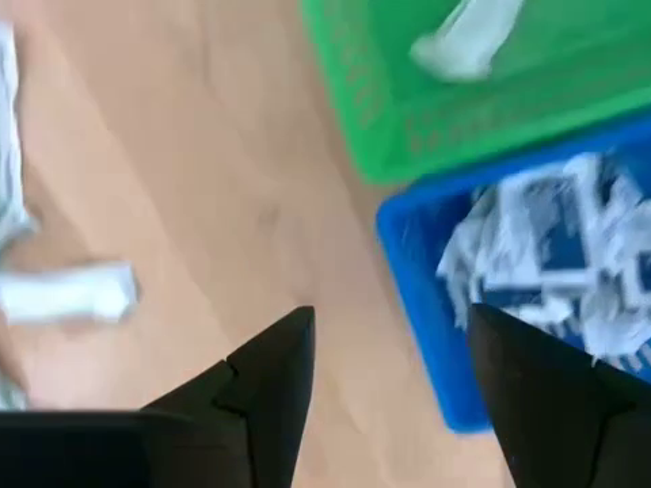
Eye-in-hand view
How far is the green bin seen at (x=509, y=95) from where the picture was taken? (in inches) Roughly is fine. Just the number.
6
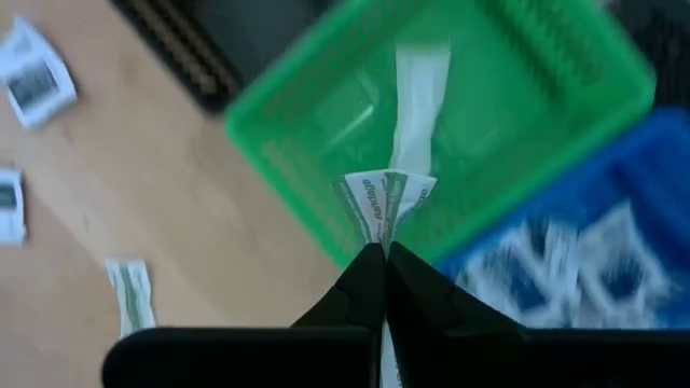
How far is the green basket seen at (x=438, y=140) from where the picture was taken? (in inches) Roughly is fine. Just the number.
8
